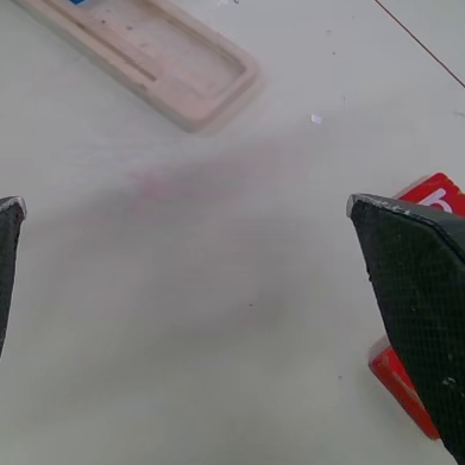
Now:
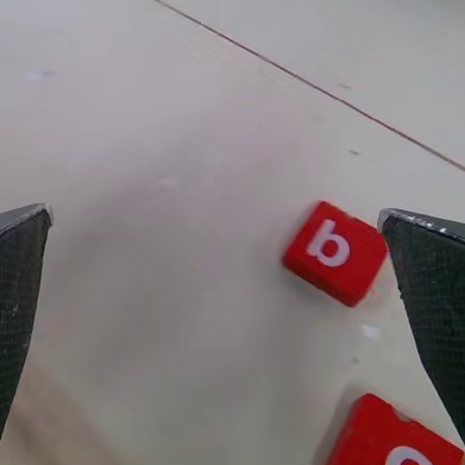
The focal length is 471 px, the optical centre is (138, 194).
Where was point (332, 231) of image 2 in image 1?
[441, 198]
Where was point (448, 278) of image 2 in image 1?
on the gripper
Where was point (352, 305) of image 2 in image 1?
hidden
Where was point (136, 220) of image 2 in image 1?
[279, 136]
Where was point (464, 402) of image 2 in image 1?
on the gripper
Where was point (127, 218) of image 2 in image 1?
[273, 132]
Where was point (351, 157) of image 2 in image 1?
out of view
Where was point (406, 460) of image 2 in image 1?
hidden
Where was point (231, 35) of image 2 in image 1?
[408, 24]
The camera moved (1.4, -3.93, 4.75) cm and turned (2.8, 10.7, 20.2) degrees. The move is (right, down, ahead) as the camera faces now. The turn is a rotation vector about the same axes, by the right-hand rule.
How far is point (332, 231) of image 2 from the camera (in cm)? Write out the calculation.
Same point in image 1: (441, 198)
Lens distortion: too large to triangulate
Estimated depth ~ 17.2 cm
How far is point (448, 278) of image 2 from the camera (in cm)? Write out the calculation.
Same point in image 1: it moves with the camera, so can't triangulate
Estimated depth ~ 7.7 cm
